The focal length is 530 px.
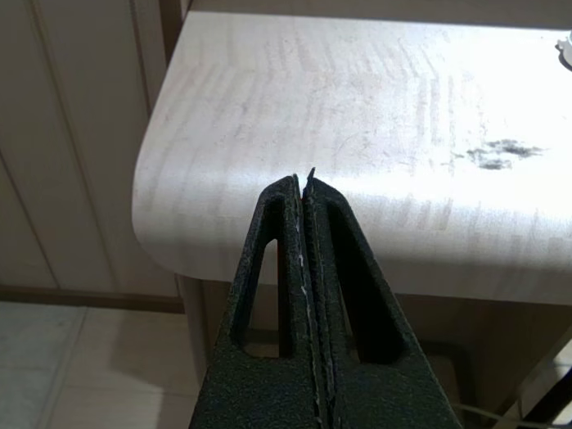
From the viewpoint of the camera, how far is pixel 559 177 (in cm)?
32.3

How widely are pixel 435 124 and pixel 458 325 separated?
78.5cm

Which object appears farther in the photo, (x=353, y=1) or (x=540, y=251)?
(x=353, y=1)

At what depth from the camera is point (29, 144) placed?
829 mm

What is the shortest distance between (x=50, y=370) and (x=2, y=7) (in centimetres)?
74.1

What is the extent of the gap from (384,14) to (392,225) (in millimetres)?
227

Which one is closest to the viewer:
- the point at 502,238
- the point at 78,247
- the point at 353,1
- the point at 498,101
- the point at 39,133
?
the point at 502,238

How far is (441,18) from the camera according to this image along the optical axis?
44.8cm

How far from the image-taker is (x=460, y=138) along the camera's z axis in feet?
1.130

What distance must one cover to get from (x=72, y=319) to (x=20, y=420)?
23.3 centimetres

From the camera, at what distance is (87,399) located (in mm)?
1046

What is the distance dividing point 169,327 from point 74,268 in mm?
240

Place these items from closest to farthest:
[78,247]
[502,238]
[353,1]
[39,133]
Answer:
[502,238], [353,1], [39,133], [78,247]

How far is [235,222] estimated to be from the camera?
1.012ft

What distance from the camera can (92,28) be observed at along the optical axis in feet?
2.203

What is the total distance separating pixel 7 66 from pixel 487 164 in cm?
66.7

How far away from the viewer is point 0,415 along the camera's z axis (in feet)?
3.338

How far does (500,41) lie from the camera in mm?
425

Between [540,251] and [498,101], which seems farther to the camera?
[498,101]

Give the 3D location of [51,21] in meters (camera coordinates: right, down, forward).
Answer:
(-0.303, -0.248, 0.668)

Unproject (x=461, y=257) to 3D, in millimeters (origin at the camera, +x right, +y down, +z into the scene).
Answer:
(96, 24, 303)

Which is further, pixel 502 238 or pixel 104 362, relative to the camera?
pixel 104 362

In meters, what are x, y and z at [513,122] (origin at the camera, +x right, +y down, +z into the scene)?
(0.147, -0.060, 0.356)
